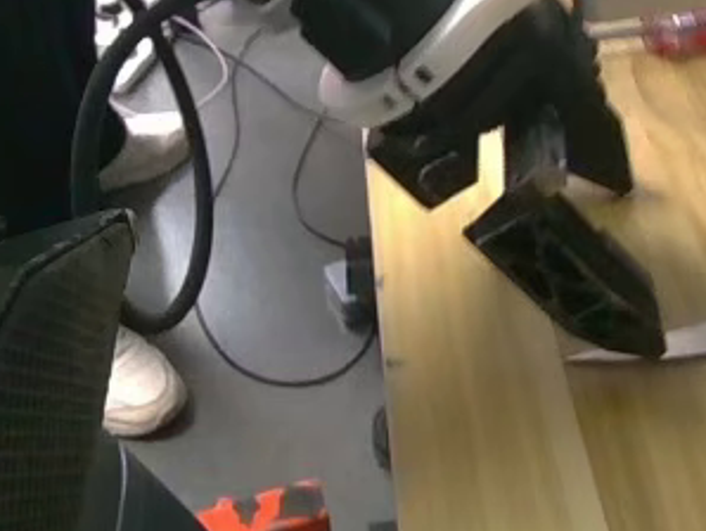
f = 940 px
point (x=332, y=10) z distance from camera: 240 millimeters
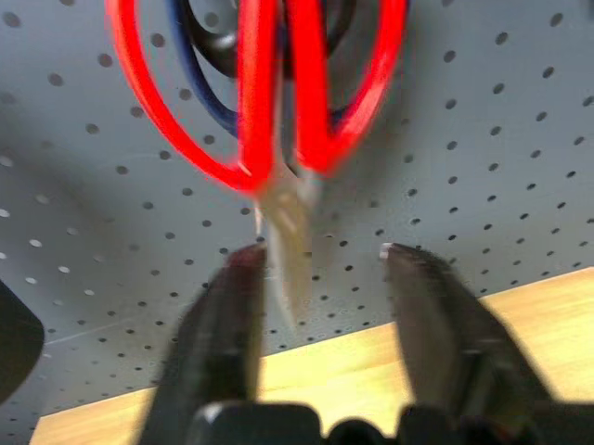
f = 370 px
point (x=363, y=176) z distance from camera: 218 millimeters
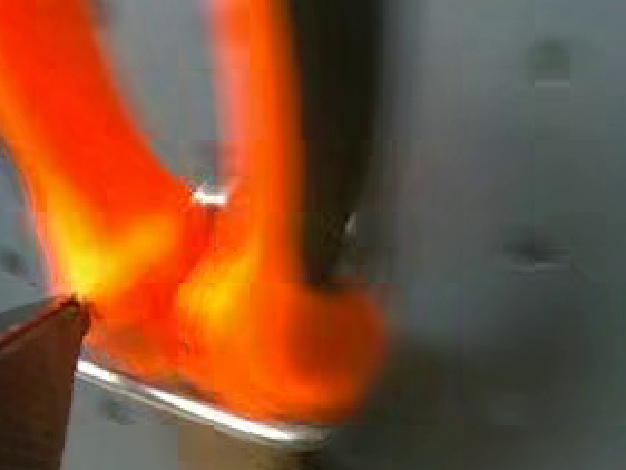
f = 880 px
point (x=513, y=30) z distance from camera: 110 millimeters
